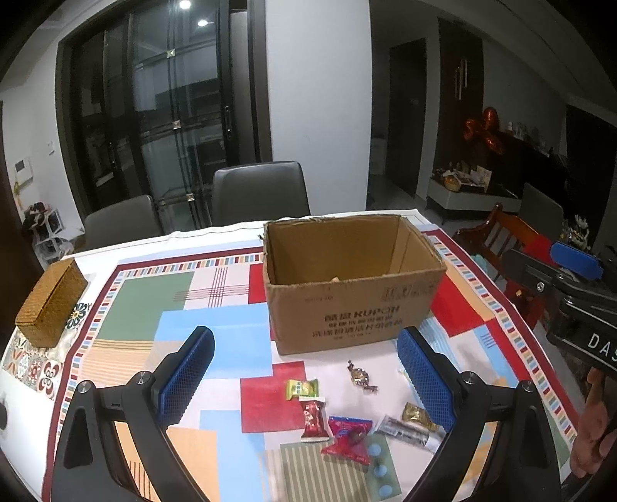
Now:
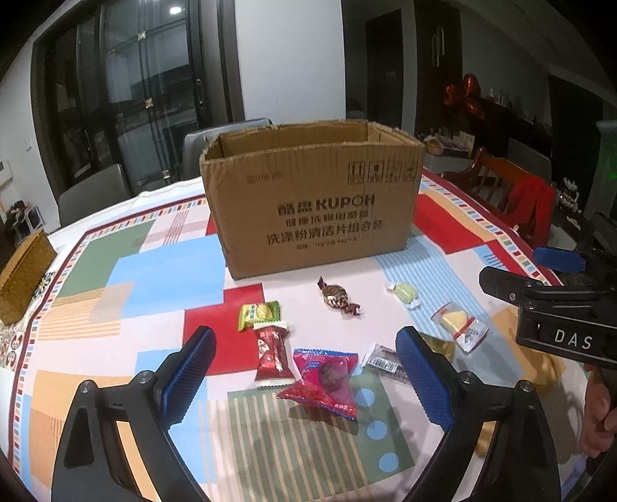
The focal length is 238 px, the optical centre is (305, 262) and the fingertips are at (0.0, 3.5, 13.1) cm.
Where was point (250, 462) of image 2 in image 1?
[296, 494]
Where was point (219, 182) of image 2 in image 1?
[281, 300]
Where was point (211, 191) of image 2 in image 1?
[273, 304]
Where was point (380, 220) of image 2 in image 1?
[400, 320]
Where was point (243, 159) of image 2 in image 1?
[304, 287]
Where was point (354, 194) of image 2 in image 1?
[384, 307]
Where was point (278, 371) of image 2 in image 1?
[319, 432]
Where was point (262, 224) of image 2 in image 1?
[311, 325]
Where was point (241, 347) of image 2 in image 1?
[289, 412]
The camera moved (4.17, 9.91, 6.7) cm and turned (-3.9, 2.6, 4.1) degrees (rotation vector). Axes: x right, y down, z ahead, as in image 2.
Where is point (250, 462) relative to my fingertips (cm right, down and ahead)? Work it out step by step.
Same point in image 1: (296, 494)
Lens distortion: too large to triangulate
Depth by eye ≈ 13.2 cm
Right of the camera ≈ -4.3 cm
Down from the camera ≈ 15.6 cm
From the fingertips = (right, down, depth) − fingertips = (-4.3, 15.6, 13.2) − (0.0, 3.5, 13.1) = (-4.3, 12.1, 0.1) cm
Is that point where the fingertips would close? no
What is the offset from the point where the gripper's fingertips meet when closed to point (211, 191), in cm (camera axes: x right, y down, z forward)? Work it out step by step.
Same point in image 1: (273, 304)
Lens distortion: too large to triangulate
Depth by eye ≈ 20.0 cm
Right of the camera ≈ -8.7 cm
Down from the camera ≈ -6.6 cm
From the fingertips = (right, down, depth) − fingertips = (-8.7, -6.6, 20.0) − (0.0, 3.5, 13.1) = (-8.7, -10.1, 6.9) cm
Is that point where the fingertips would close? no
